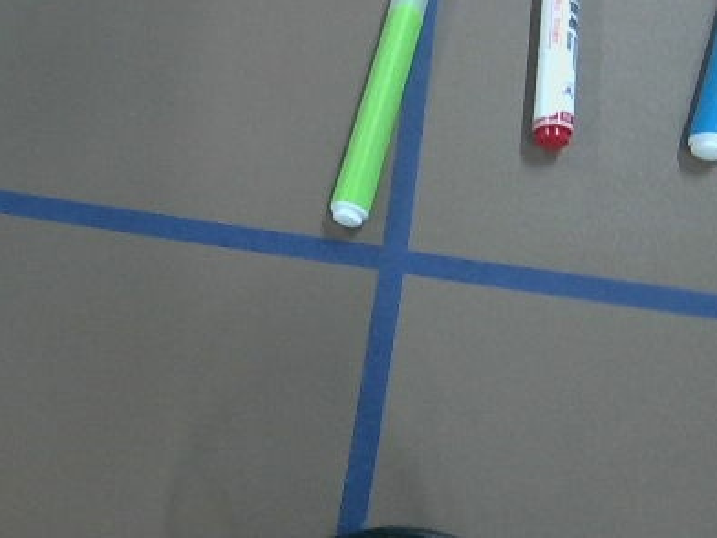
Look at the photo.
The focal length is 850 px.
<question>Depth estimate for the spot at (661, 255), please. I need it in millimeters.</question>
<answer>340 mm.</answer>
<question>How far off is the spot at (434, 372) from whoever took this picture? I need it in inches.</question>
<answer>12.8 in.</answer>
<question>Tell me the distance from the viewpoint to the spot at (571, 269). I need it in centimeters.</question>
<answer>33.8 cm.</answer>
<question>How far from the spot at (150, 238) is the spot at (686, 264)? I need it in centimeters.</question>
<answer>21.1 cm.</answer>
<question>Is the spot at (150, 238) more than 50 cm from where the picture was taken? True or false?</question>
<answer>False.</answer>
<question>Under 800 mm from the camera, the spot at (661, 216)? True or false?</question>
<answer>True.</answer>
